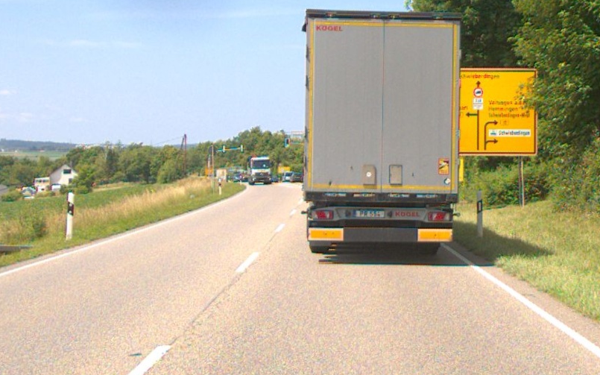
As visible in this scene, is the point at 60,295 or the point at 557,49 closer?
the point at 60,295

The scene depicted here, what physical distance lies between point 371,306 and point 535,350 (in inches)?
137

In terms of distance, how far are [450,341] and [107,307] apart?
15.6 ft

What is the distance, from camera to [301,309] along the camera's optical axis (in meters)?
13.5

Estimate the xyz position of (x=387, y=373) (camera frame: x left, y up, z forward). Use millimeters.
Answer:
(-673, -1355, 9171)

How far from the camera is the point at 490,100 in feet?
143

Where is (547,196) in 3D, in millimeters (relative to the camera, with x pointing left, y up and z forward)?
(-8022, -281, 38586)

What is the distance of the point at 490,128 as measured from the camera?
43616 mm

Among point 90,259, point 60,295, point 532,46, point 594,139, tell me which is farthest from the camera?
point 532,46

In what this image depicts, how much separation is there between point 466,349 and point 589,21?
25.8 m

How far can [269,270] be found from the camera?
733 inches

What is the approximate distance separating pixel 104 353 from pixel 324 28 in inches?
376

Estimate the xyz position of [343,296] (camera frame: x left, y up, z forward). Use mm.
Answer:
(-541, -1286, 14937)

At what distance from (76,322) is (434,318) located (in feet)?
12.3

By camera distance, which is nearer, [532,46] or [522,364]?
[522,364]

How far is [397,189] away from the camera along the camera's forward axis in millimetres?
18968

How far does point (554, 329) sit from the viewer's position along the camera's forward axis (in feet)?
38.8

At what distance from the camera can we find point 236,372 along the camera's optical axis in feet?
30.4

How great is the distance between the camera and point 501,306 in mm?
13972

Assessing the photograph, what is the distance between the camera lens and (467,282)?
16960 millimetres

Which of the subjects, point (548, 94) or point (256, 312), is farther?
point (548, 94)

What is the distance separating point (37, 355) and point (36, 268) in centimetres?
1074

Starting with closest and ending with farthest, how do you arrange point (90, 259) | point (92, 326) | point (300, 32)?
point (92, 326), point (300, 32), point (90, 259)
